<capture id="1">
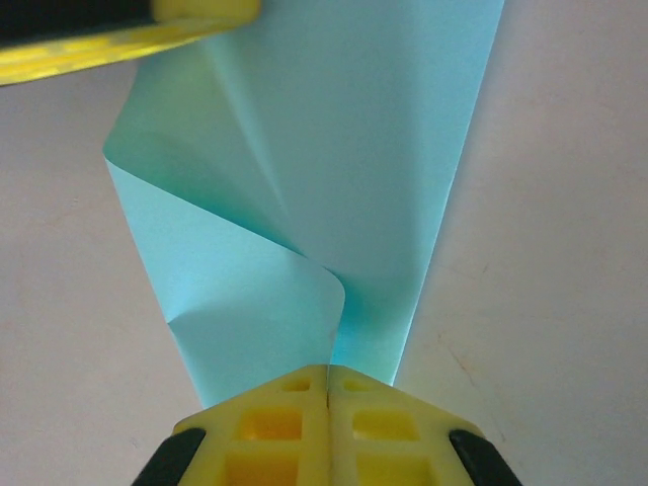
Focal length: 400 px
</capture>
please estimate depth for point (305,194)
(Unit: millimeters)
100 mm.
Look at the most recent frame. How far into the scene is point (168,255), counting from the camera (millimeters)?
122 mm.
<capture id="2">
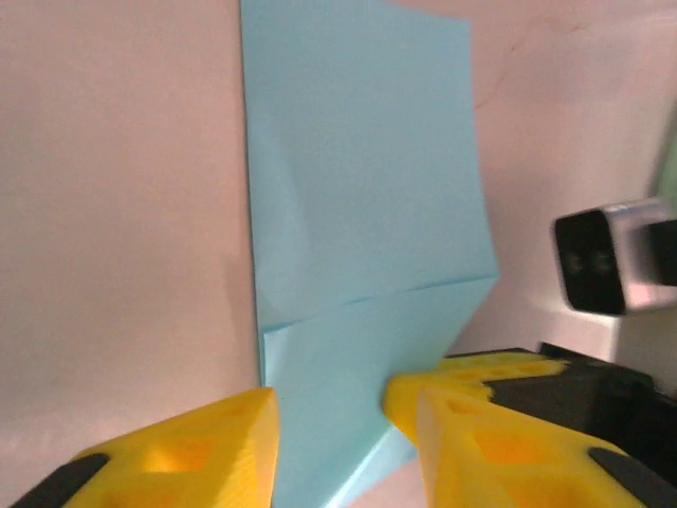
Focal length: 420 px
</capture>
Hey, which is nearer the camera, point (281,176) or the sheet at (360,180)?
Point (281,176).
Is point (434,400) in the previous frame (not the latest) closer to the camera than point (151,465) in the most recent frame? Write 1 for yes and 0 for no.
0
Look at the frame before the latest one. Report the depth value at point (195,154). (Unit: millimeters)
114 mm.
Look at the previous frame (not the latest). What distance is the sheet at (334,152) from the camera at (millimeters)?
96 mm.
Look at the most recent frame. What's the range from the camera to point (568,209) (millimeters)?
273 mm.
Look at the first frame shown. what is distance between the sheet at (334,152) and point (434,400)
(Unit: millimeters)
63 mm.
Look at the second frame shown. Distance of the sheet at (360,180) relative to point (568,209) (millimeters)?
194 mm.
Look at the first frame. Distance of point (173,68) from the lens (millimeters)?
116 mm.
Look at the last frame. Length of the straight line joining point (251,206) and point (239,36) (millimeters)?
43 mm.
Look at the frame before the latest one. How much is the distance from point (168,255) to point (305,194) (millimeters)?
51 mm.
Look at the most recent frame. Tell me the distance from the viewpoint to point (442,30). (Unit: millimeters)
153 mm.
